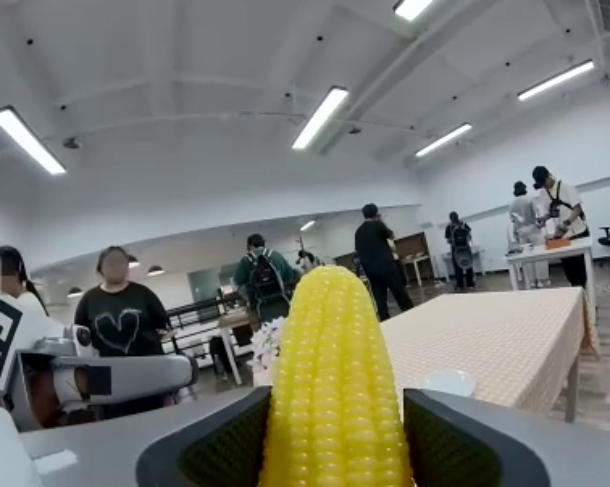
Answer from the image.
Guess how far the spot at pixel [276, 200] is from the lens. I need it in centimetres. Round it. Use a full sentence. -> From the viewpoint of this photo, the spot at pixel [276, 200] is 430 cm away.
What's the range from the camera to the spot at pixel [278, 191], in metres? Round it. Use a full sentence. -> The spot at pixel [278, 191] appears at a camera distance of 4.35 m.
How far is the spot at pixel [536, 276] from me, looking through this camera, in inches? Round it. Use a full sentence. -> The camera sees the spot at pixel [536, 276] at a depth of 104 in.
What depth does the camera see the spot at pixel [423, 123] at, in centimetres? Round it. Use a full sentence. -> Seen from the camera, the spot at pixel [423, 123] lies at a depth of 428 cm.
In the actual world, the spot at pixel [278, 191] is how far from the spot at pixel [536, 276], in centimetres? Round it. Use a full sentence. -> Measured in 3D, the distance from the spot at pixel [278, 191] to the spot at pixel [536, 276] is 445 cm.
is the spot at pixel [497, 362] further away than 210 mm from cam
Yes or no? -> Yes
